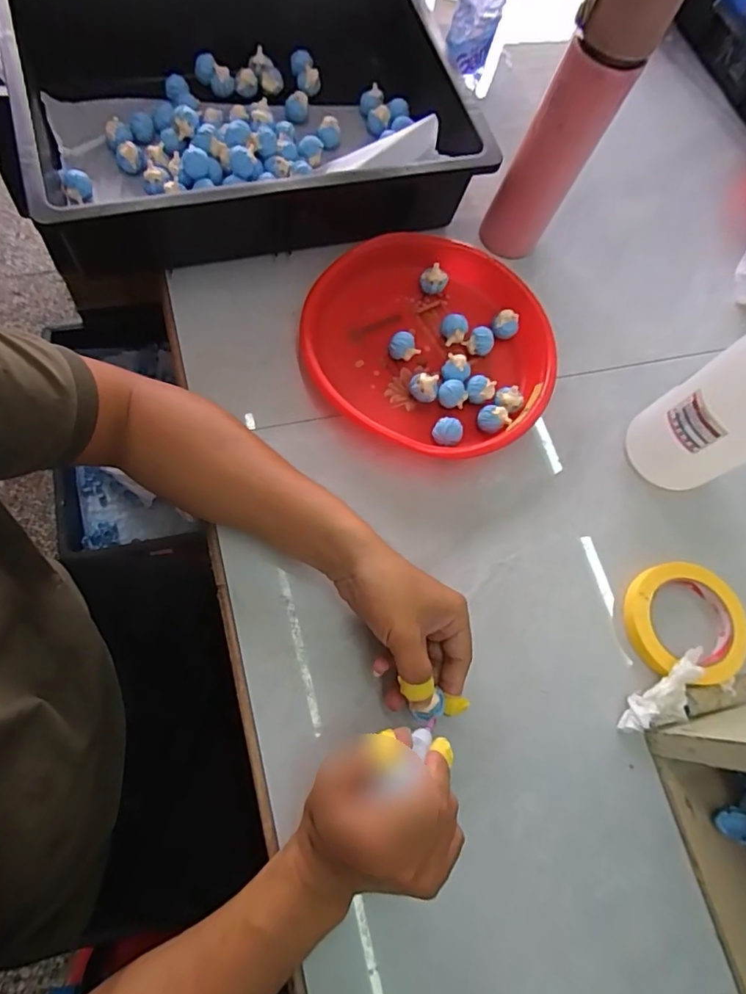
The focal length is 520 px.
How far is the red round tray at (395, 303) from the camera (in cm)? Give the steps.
Edge pixels: (297, 346), (556, 346)
True size ≈ 26.6 cm
Size in pixels = 556 - 297 = 259 px
Distance from the camera = focal length * true size / size in pixels = 520 * 26.6 / 259 = 53.4 cm
